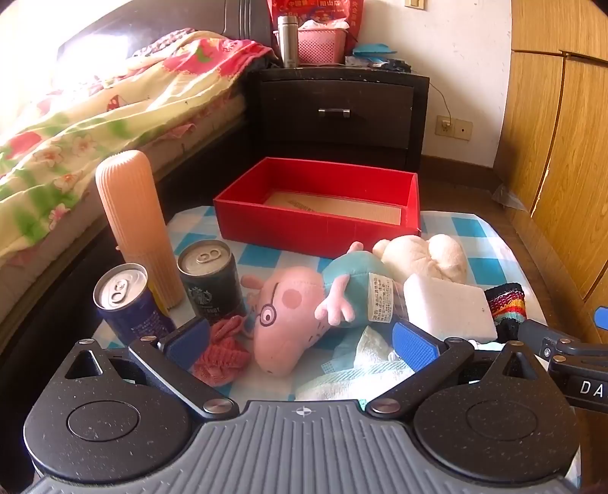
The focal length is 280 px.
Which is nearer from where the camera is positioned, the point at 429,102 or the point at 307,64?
the point at 307,64

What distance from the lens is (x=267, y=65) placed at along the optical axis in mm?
851

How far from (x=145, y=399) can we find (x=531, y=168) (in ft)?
3.87

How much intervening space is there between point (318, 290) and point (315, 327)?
3.4 centimetres

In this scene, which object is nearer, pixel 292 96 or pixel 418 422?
pixel 418 422

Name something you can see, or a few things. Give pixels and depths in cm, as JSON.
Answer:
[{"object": "white sponge block", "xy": [448, 312], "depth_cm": 22.9}, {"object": "cream plush", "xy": [426, 255], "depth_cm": 29.9}, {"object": "open red box", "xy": [323, 224], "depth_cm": 36.6}, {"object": "pink knit cloth", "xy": [224, 353], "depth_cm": 23.8}, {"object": "bed", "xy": [76, 125], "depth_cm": 34.0}, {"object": "striped knit sock", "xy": [507, 304], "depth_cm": 27.5}]

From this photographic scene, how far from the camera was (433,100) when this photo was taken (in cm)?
101.0

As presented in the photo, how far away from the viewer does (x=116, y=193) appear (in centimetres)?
21.7

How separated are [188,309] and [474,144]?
133.3 centimetres

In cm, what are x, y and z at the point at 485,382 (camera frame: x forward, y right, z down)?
(6.4, 5.2, 3.6)

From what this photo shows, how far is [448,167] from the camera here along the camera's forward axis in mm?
1169

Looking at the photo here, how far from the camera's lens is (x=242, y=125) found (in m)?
0.82

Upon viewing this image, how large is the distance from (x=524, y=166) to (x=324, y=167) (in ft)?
2.88

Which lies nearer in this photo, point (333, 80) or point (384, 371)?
point (384, 371)

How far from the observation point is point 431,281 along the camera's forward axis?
9.63 inches

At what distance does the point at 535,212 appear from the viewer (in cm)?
74.1

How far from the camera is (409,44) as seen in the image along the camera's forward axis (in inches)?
34.46

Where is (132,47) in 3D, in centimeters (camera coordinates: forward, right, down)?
(93.2, -85.4, -104.9)
